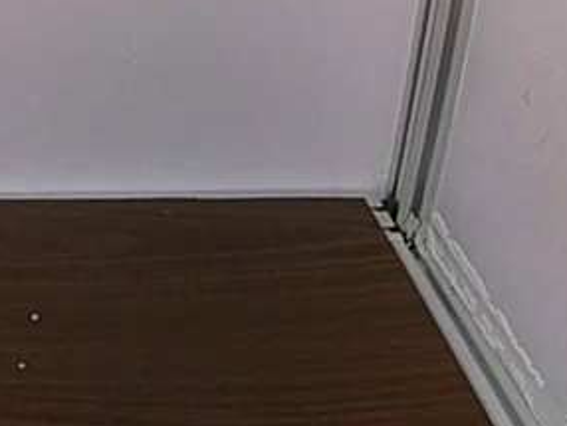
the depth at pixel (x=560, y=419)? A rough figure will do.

31 centimetres.

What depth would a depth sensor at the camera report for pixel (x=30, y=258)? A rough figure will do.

39 centimetres.

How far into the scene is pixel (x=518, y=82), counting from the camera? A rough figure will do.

39 centimetres.

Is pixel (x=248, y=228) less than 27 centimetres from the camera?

No.

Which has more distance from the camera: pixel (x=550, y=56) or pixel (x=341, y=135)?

Pixel (x=341, y=135).

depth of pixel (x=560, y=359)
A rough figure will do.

34 centimetres.

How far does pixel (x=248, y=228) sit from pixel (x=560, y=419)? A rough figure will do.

23 centimetres.

